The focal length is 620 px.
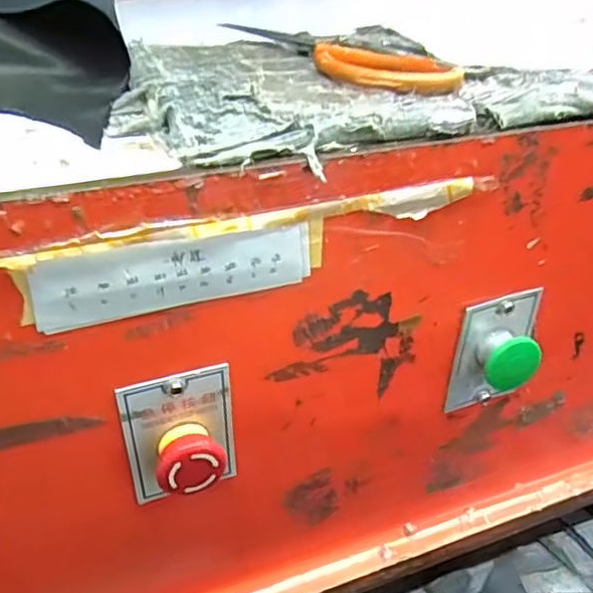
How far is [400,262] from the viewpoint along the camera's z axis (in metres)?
0.346

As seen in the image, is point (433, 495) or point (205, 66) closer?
point (205, 66)

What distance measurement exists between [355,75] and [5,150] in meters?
0.185

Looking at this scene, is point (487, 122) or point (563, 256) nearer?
point (487, 122)

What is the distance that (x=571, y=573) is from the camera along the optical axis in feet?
1.738

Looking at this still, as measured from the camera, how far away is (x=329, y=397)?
0.383 meters

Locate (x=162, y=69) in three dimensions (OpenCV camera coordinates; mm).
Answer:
(-80, -136, 374)

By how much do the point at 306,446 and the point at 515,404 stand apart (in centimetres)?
17.1

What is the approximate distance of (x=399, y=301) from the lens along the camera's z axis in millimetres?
363

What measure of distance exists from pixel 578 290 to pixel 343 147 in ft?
0.710

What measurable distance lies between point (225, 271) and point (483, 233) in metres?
0.155

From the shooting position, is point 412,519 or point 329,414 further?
point 412,519

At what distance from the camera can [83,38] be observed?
0.462m

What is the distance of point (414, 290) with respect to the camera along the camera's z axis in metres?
0.362

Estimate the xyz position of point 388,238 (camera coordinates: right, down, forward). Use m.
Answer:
(0.049, -0.031, 0.334)

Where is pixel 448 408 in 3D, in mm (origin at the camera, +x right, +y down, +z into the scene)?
(106, 78, 435)

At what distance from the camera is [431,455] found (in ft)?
1.519

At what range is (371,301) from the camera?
0.354 meters

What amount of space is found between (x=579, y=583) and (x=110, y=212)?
48.9 cm

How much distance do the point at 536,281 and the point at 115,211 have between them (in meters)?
0.264

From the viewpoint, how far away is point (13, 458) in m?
0.328

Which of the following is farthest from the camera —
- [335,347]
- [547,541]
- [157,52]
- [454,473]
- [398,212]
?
[547,541]

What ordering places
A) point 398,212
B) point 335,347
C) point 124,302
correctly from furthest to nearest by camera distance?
point 335,347
point 398,212
point 124,302
